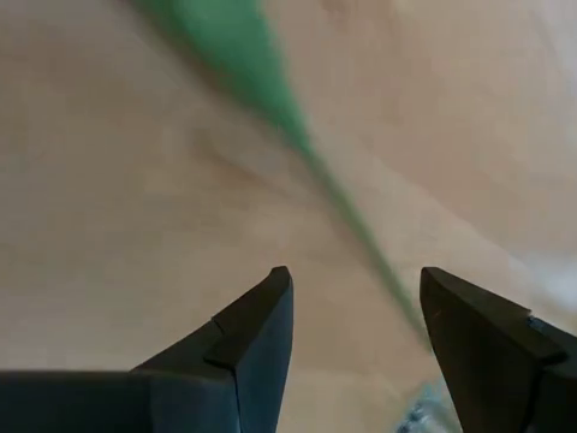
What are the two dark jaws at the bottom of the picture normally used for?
They are normally used for gripping and picking things up.
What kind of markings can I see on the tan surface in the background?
It has soft, blurry patches and streaks of slightly darker brown.
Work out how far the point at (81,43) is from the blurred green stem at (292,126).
0.064 m
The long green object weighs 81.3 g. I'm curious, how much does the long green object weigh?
The long green object weighs 81.3 g.
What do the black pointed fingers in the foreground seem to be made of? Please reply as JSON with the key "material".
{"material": "plastic"}
